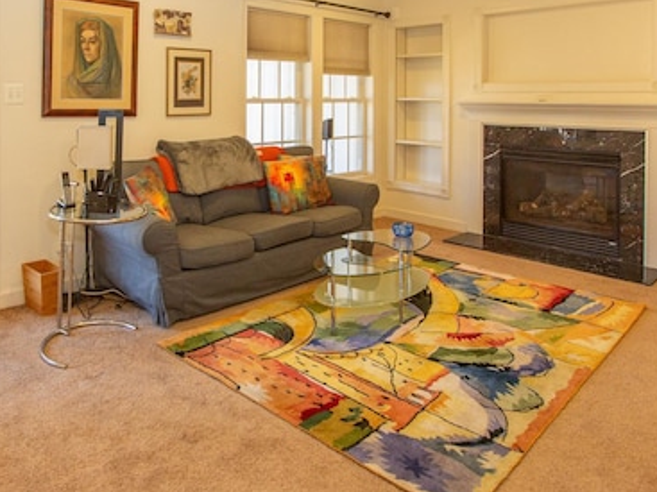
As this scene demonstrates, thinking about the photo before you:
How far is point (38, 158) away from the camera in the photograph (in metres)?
3.73

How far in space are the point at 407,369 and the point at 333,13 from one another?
12.7ft

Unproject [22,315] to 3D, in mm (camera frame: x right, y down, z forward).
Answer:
(-1838, 422, 3603)

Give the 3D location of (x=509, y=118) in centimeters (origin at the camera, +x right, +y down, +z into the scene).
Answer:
(155, -112, 563)

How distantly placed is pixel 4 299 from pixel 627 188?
14.9ft

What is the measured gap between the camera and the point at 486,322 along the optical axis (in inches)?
148

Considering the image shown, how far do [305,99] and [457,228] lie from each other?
1.96 metres

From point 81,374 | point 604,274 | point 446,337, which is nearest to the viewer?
point 81,374

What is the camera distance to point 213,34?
4695 mm

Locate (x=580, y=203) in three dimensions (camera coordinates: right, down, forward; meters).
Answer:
(2.06, -0.37, 5.46)

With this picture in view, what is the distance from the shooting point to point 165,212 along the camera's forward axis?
374 cm

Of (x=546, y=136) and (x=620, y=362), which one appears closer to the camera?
(x=620, y=362)

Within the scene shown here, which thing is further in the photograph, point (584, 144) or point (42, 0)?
point (584, 144)

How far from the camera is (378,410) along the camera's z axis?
8.82 ft

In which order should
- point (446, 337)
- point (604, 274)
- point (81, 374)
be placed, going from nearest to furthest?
1. point (81, 374)
2. point (446, 337)
3. point (604, 274)

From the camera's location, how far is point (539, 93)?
5.52 meters

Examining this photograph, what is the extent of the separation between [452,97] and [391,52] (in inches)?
33.8

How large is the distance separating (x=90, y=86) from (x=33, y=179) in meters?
0.72

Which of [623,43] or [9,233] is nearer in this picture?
[9,233]

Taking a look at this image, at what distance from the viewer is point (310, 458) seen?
7.71 feet

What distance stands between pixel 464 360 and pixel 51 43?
3.01m

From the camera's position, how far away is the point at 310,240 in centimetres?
436

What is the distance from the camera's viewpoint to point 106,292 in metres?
4.01
